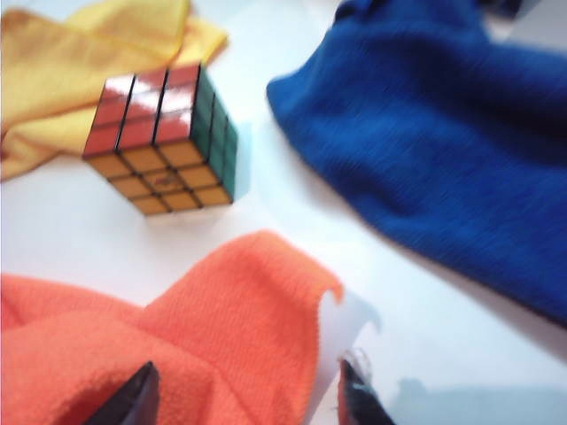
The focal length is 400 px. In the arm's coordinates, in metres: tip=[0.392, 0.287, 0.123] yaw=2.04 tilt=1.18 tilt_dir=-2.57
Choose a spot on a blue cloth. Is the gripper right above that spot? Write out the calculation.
Blue cloth: pixel (434, 124)
Going straight down, the gripper lands at: (307, 417)
Gap right in the image ≈ 0.068 m
Gap up in the image ≈ 0.132 m
Image right, in the arm's axes = (cos(yaw), sin(yaw)) = (cos(2.04), sin(2.04)) = (-0.452, 0.892)
Image up, in the arm's axes = (-sin(yaw), cos(yaw)) = (-0.892, -0.452)
Move = gap right * image right + gap up * image up = 0.068 * (-0.452, 0.892) + 0.132 * (-0.892, -0.452) = (-0.148, 0.001) m
Goal = tip + move = (0.392, 0.287) + (-0.148, 0.001) = (0.244, 0.288) m
Distance to move = sqrt((-0.148)^2 + 0.001^2) = 0.148 m
Lined up (within 0.02 m)? 0.148 >= 0.02, so no
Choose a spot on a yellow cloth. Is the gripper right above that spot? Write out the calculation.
Yellow cloth: pixel (58, 65)
Going straight down, the gripper lands at: (307, 417)
Gap right in the image ≈ -0.182 m
Gap up in the image ≈ 0.232 m
Image right, in the arm's axes = (cos(yaw), sin(yaw)) = (cos(2.04), sin(2.04)) = (-0.452, 0.892)
Image up, in the arm's axes = (-sin(yaw), cos(yaw)) = (-0.892, -0.452)
Move = gap right * image right + gap up * image up = -0.182 * (-0.452, 0.892) + 0.232 * (-0.892, -0.452) = (-0.125, -0.267) m
Goal = tip + move = (0.392, 0.287) + (-0.125, -0.267) = (0.267, 0.020) m
Distance to move = sqrt((-0.125)^2 + (-0.267)^2) = 0.295 m
Lined up (within 0.02 m)? 0.295 >= 0.02, so no
